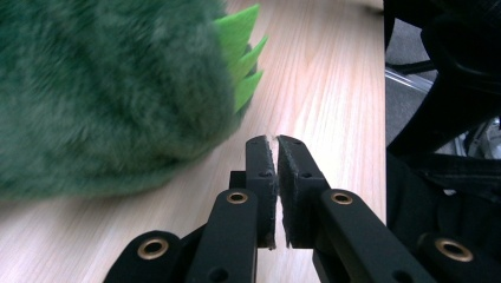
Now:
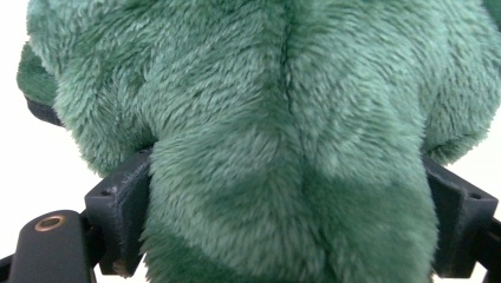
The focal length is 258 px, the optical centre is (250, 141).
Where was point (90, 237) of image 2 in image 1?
on the gripper
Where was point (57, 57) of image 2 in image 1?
out of view
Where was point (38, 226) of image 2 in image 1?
on the gripper
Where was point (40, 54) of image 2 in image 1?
out of view
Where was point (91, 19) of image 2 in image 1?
out of view
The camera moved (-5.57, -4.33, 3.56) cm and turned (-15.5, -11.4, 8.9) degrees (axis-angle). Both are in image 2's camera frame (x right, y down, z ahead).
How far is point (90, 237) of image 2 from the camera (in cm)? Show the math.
Same point in image 1: it moves with the camera, so can't triangulate
Depth by eye ~ 6.3 cm
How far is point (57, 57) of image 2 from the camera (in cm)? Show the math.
Same point in image 1: out of view, so can't triangulate
Depth by eye ~ 7.4 cm
